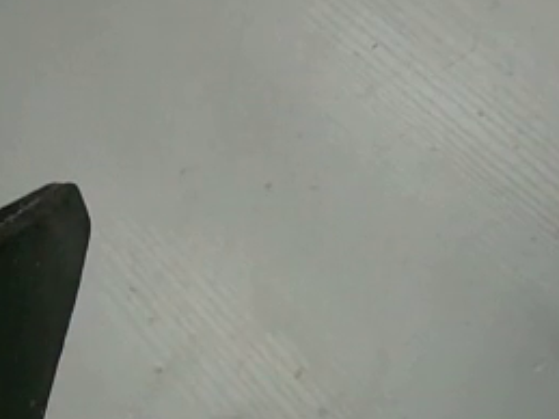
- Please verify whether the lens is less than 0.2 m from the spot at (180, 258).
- Nope
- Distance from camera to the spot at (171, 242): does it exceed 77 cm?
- Nope
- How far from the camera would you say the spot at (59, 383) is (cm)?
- 38.0 cm.
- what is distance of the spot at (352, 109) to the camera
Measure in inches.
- I'd say 14.0 in.
